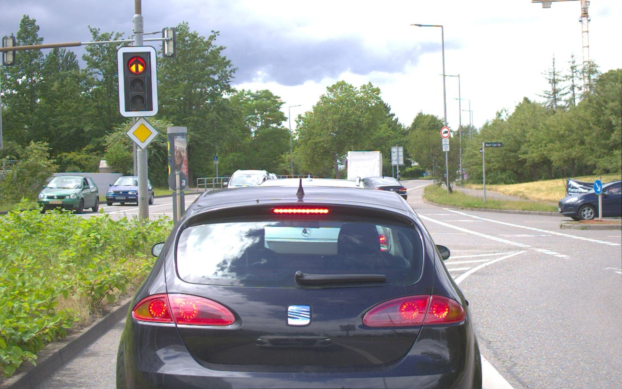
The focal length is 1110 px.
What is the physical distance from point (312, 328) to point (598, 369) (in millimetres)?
4790

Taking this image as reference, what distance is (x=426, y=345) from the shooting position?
4882 millimetres

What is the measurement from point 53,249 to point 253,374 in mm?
9561

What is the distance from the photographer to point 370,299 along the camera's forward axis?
488cm

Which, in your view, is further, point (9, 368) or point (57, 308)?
point (57, 308)

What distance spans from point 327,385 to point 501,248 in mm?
18811

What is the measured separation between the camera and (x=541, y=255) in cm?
2104

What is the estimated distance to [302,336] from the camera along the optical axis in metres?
4.81

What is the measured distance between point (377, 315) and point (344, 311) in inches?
5.9

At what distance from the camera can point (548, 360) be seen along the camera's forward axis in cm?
932

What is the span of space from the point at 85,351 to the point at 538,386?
370 centimetres

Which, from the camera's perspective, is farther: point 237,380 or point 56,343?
point 56,343

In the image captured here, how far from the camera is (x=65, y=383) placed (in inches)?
318

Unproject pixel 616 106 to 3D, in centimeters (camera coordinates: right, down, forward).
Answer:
(1518, -414, 5489)

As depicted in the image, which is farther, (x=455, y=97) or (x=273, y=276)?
(x=455, y=97)

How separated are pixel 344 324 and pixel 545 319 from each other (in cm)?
759

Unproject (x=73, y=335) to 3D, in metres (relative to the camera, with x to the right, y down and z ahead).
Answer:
(-1.98, 1.20, 9.30)

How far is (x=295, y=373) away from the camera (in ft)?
15.6

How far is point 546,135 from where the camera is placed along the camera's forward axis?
7886 centimetres

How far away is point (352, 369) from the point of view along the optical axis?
4793mm

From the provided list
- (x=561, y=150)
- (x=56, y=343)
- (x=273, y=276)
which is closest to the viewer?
(x=273, y=276)

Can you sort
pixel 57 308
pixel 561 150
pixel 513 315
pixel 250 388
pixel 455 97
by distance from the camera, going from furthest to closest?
1. pixel 561 150
2. pixel 455 97
3. pixel 513 315
4. pixel 57 308
5. pixel 250 388

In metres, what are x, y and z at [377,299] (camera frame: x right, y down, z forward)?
(0.30, 0.47, 4.87)
